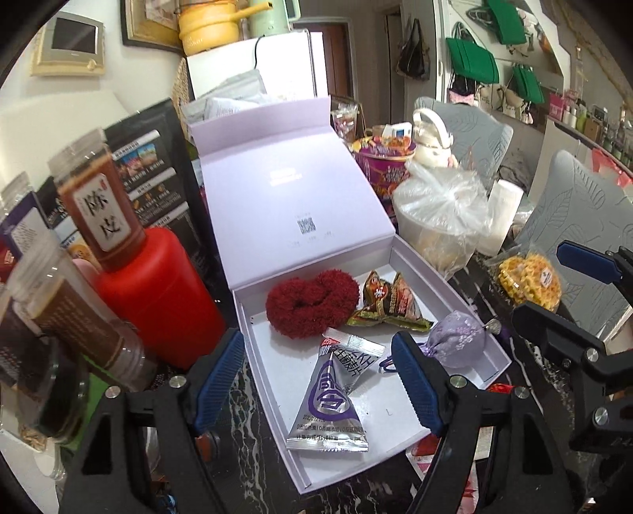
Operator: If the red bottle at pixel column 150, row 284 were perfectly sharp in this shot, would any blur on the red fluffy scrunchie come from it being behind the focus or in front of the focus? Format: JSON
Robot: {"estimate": "behind the focus"}
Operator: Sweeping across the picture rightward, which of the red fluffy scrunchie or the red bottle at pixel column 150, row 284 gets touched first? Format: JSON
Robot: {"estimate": "the red bottle"}
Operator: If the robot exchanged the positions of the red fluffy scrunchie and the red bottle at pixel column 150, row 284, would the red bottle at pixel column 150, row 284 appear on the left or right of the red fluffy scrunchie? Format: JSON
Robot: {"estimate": "right"}
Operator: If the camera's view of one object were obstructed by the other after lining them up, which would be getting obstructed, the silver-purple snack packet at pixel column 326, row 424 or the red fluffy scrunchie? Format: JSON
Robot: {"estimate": "the red fluffy scrunchie"}
